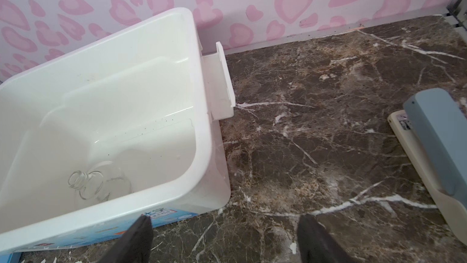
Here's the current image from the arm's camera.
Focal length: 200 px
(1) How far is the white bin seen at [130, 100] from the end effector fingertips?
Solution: approximately 33.3 cm
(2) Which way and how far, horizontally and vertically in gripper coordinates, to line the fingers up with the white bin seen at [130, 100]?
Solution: left 16.5 cm, then down 6.7 cm
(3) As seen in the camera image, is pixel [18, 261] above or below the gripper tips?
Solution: below
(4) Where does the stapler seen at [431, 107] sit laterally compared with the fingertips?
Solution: right 23.5 cm
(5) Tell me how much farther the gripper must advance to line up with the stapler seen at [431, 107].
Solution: approximately 14.0 cm
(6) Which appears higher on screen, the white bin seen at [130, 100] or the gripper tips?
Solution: the white bin seen at [130, 100]
